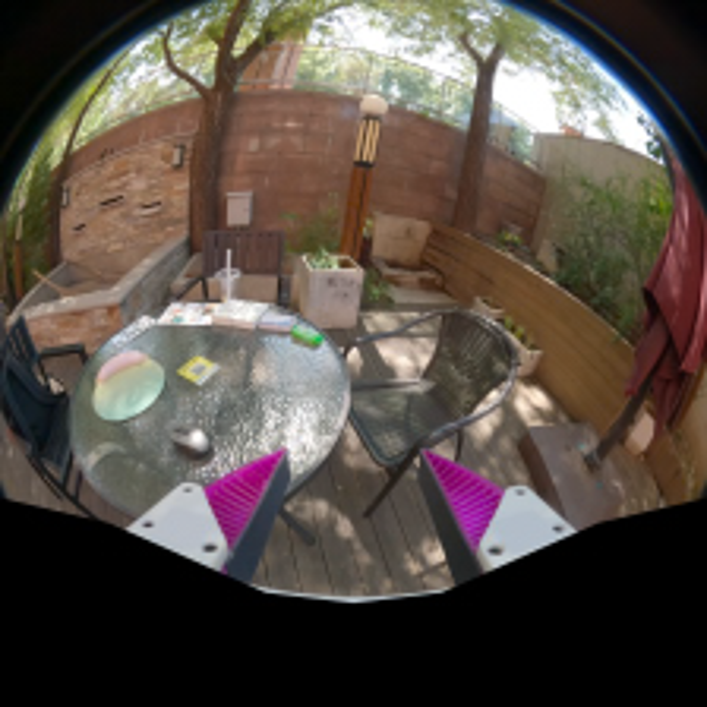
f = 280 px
Which is the far one, the wooden bench located at (563,317) or the round shiny disc located at (127,386)? The wooden bench.
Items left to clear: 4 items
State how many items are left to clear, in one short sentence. There are 4 items left to clear.
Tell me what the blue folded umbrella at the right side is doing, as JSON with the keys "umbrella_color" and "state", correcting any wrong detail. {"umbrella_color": "dark red", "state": "folded"}
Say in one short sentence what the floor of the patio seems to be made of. The floor seems to be made of wooden planks.
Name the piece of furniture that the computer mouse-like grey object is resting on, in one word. Table
How far away does the white planter located at (326,291) sit from the point where this was shot? In meters, please. ~2.07 m.
How far does the camera sit from the metal chair located at (443,374)? In meters, please. ~1.17 m.
What's the depth of the brick wall located at (301,159) in this frame? In meters, please. ~2.83 m.
